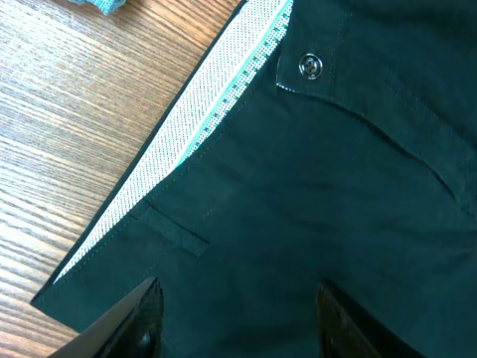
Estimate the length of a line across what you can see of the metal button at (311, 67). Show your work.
Actual size: about 1.5 cm
Opposite edges: (300, 58), (320, 74)
Size in the image = sqrt((320 - 300)^2 + (74 - 58)^2) = 26 px
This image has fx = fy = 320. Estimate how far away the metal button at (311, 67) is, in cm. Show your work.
Depth = focal length * actual size / size in the image = 320 * 1.5 / 26 = 18.5 cm
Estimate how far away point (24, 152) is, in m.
0.17
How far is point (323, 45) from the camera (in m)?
0.19
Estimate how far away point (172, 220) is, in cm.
19.9
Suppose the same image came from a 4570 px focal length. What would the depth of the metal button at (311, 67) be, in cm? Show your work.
Depth = focal length * actual size / size in the image = 4570 * 1.5 / 26 = 263.7 cm
